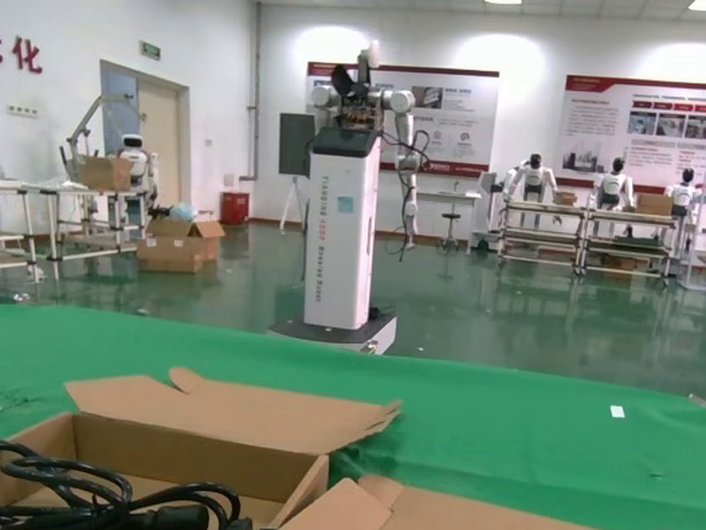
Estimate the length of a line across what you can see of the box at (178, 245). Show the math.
Physical span ≈ 71.9 cm
Endpoints: (139, 244), (218, 248)
Span in pixels = √((218 − 139)² + (248 − 244)²) = 79 px
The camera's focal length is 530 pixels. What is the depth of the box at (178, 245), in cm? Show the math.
Distance from the camera = focal length × physical span / span in pixels = 530 × 71.9 / 79 = 482.4 cm
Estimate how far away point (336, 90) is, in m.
2.544
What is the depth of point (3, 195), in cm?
435.7
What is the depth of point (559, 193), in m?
6.160
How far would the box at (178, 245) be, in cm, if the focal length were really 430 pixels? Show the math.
Distance from the camera = focal length × physical span / span in pixels = 430 × 71.9 / 79 = 391.4 cm
